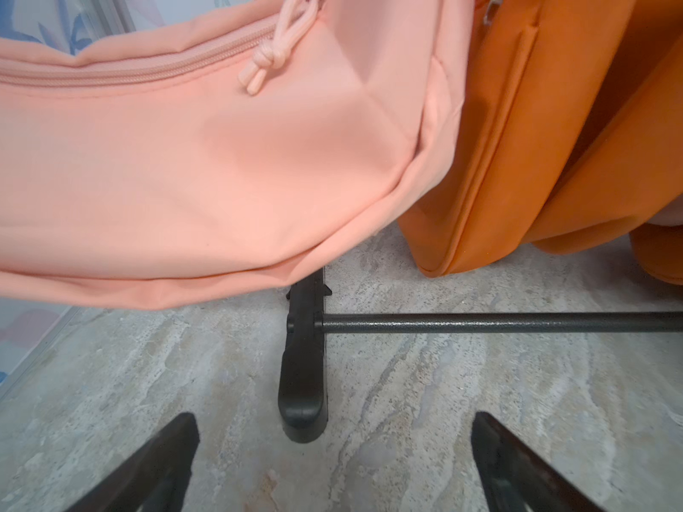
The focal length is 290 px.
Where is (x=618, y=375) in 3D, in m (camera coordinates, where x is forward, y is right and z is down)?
(0.190, 0.182, 0.073)

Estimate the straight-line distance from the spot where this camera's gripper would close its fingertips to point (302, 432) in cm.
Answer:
8.1

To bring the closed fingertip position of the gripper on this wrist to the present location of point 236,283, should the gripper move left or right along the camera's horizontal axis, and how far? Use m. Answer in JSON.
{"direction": "left", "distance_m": 0.040}

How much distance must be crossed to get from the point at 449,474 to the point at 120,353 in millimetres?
240

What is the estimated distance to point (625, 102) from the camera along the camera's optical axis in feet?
0.346

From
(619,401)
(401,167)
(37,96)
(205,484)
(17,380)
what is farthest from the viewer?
(17,380)

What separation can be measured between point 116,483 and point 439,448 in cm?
15.8

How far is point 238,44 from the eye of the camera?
0.457 ft

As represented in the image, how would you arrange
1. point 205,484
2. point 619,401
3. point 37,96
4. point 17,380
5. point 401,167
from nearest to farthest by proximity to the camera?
point 401,167 < point 37,96 < point 205,484 < point 619,401 < point 17,380

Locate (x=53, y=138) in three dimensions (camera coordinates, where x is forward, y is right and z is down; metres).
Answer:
(0.121, -0.124, -0.047)

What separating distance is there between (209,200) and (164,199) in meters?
0.017

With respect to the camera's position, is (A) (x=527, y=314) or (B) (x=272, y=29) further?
(A) (x=527, y=314)

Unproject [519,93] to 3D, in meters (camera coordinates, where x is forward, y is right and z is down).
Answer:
(0.107, 0.065, -0.056)

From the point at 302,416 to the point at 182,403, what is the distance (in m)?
0.088

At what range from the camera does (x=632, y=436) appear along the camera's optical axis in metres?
0.166

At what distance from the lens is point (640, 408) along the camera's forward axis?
0.578 feet

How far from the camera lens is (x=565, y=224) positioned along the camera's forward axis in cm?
14.0

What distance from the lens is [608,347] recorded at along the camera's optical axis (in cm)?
20.4

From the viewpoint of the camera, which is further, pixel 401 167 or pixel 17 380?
pixel 17 380

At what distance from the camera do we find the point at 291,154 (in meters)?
0.117

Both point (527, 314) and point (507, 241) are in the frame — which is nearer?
point (507, 241)

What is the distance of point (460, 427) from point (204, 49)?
9.31 inches

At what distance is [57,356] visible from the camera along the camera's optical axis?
0.713 ft

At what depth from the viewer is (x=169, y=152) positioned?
122 millimetres

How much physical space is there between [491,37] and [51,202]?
17.6 cm

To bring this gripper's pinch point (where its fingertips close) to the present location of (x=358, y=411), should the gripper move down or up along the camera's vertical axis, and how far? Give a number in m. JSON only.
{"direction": "down", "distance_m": 0.040}

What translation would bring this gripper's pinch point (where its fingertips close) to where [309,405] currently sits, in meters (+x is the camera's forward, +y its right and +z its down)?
(0.067, -0.016, 0.028)
